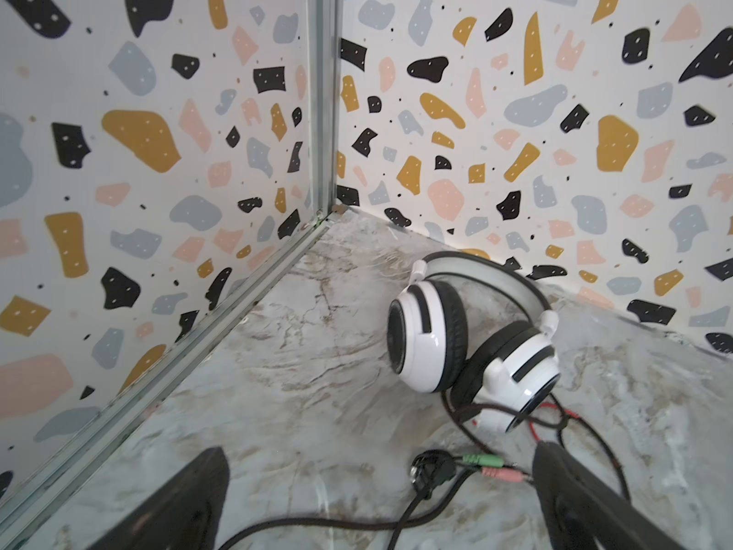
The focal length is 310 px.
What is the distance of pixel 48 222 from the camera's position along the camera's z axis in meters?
0.24

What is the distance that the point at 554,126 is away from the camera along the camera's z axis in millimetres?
362

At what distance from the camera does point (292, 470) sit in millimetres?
253

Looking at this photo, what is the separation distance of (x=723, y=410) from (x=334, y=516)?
0.45 meters

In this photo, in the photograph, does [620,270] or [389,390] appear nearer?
[389,390]

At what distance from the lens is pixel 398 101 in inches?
16.71

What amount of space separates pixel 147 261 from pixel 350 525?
0.947 feet

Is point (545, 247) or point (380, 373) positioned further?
point (545, 247)

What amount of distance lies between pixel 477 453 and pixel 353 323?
17.8cm

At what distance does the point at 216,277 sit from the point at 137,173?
150mm

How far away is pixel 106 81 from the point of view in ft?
0.79

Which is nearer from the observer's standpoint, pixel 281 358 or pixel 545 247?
pixel 281 358

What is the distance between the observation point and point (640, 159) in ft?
1.12

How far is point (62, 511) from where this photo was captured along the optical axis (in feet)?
0.73

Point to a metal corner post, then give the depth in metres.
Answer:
(325, 110), 0.450 metres

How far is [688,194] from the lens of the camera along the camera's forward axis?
1.113 feet

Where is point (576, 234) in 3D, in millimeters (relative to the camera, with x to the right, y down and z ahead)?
(293, -52, 416)

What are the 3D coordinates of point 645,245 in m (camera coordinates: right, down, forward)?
(0.366, -0.035, 0.386)
